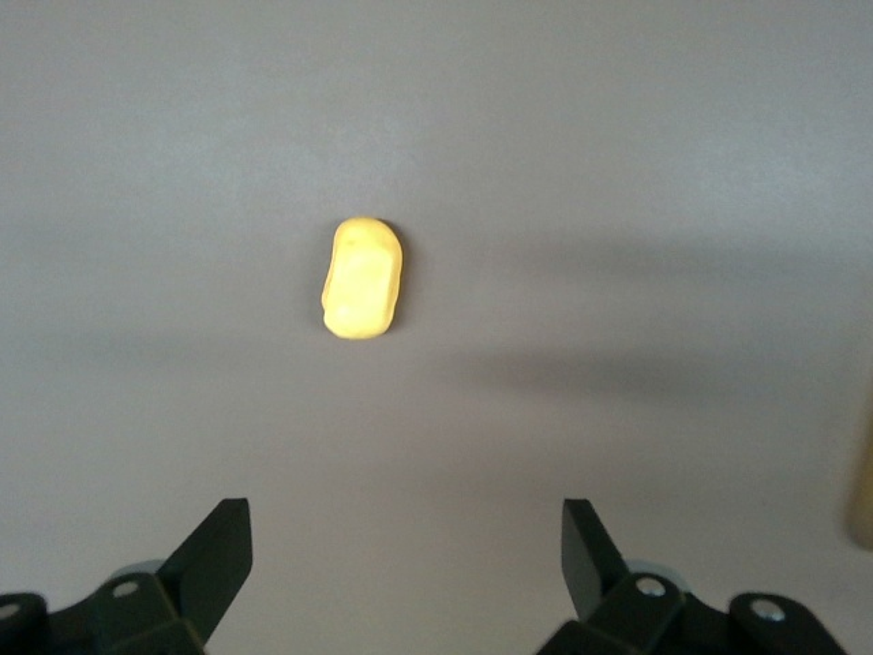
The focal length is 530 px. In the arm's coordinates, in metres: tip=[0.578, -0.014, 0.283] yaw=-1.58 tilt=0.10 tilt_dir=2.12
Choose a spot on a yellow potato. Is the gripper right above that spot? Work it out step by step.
Yellow potato: pixel (362, 285)
Going straight down, the gripper lands at: (458, 360)
Gap right in the picture ~ -0.065 m
Gap up in the picture ~ 0.065 m
Picture right, in the arm's axes = (cos(yaw), sin(yaw)) = (cos(-1.58), sin(-1.58)) = (-0.009, -1.000)
Picture up, in the arm's axes = (-sin(yaw), cos(yaw)) = (1.000, -0.009)
Move = gap right * picture right + gap up * picture up = -0.065 * (-0.009, -1.000) + 0.065 * (1.000, -0.009) = (0.066, 0.064) m
New position = tip + move = (0.578, -0.014) + (0.066, 0.064) = (0.644, 0.050) m
Length of the move = sqrt(0.066**2 + 0.064**2) = 0.092 m
Lined up (within 0.02 m)? 0.092 >= 0.02, so no
